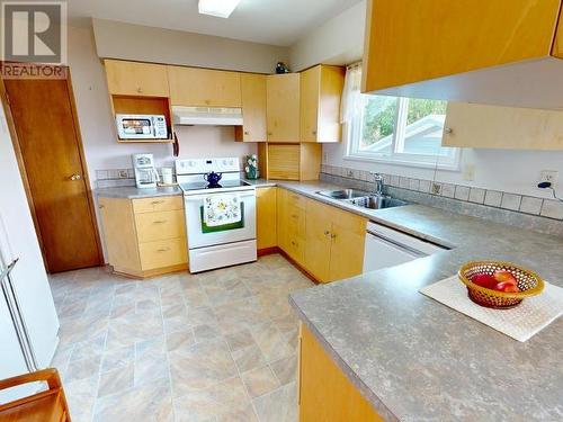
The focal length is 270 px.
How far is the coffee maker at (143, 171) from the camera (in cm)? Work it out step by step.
Edge pixels: (142, 153), (147, 187)
True size ≈ 36.5 cm
Size in pixels = √((147 − 142)² + (187 − 153)²) = 34 px
Depth = focal length × true size / size in pixels = 270 × 36.5 / 34 = 289.9 cm
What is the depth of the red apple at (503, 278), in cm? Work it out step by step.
Edge pixels: (493, 275), (515, 277)
True size ≈ 6.9 cm
Size in pixels = √((515 − 493)² + (277 − 275)²) = 22 px
Depth = focal length × true size / size in pixels = 270 × 6.9 / 22 = 84.7 cm
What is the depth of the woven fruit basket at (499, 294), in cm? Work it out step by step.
Edge pixels: (458, 277), (544, 285)
True size ≈ 26.2 cm
Size in pixels = √((544 − 458)² + (285 − 277)²) = 86 px
Depth = focal length × true size / size in pixels = 270 × 26.2 / 86 = 82.3 cm
